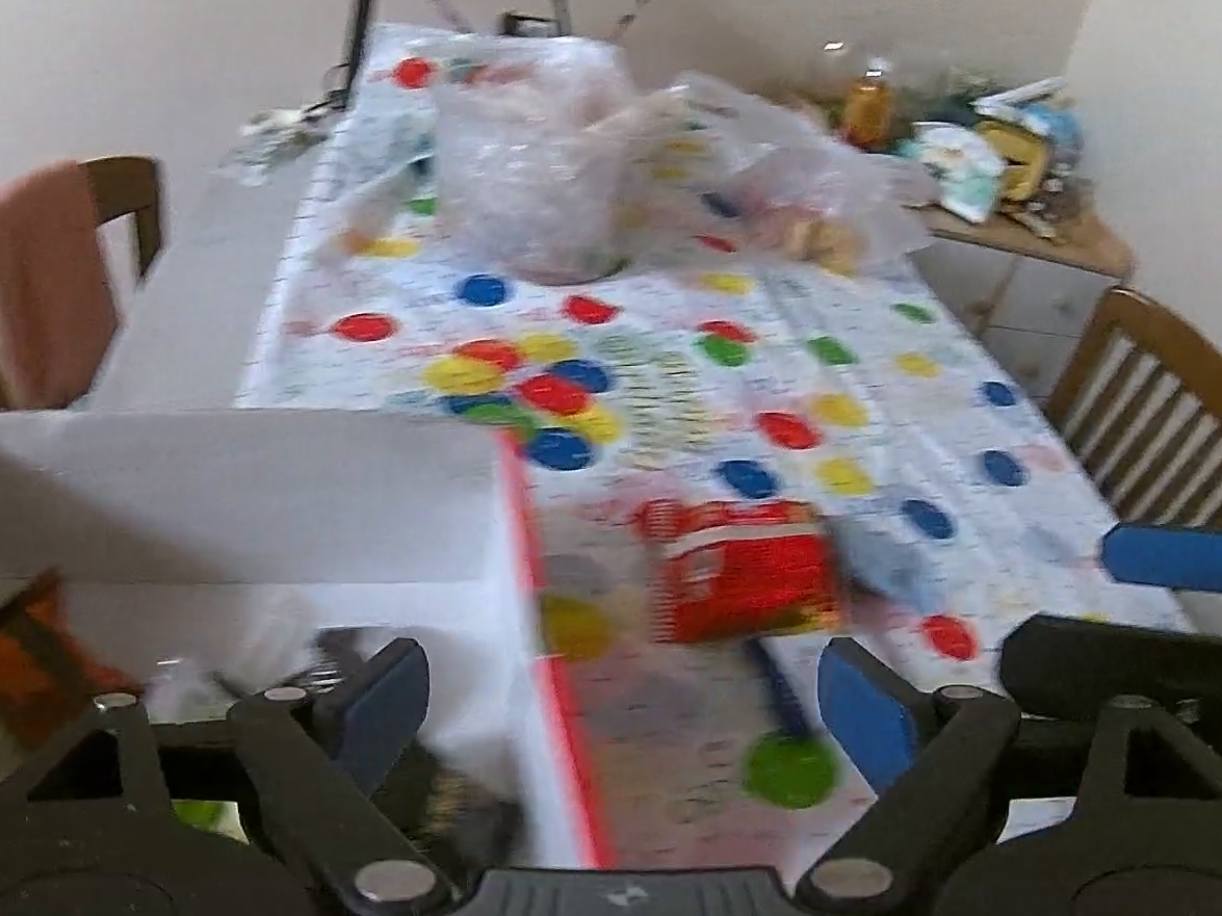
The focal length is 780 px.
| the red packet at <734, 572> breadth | 3.6 inches |
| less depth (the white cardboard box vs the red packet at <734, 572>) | The white cardboard box |
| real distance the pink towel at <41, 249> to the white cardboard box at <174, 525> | 18.5 inches |
